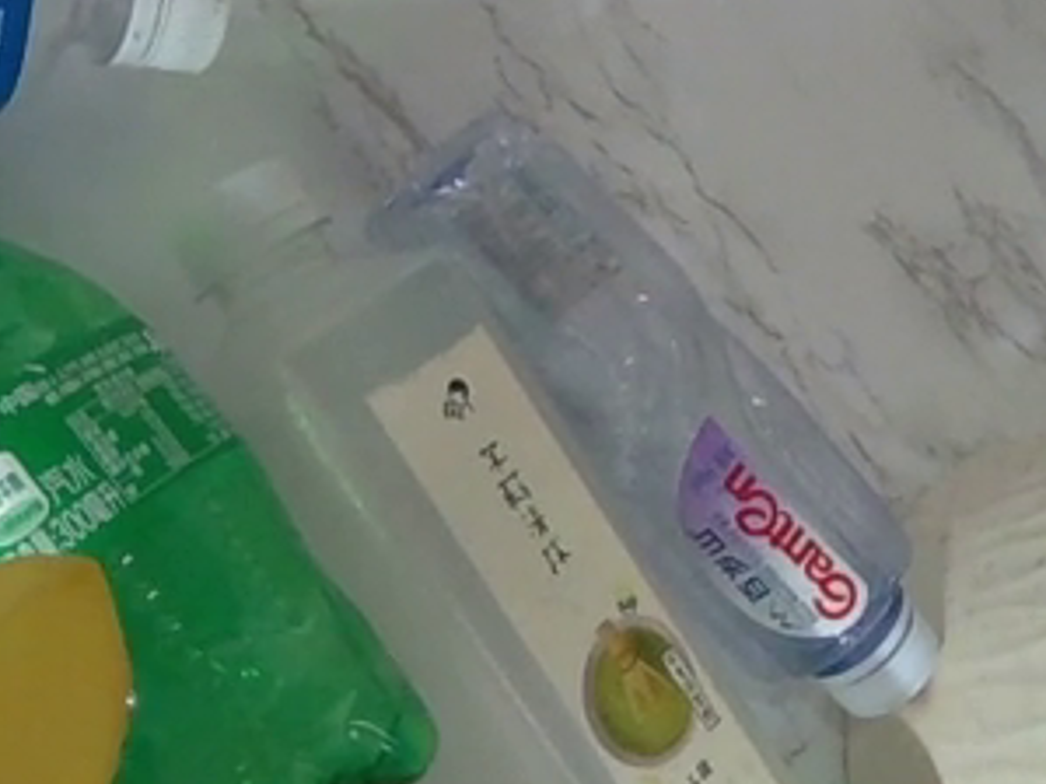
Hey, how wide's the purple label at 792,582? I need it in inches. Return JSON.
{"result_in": 1.0}
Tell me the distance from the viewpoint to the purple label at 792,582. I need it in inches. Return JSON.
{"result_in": 12.9}
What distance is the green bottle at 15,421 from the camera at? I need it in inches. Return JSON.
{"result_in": 8.8}
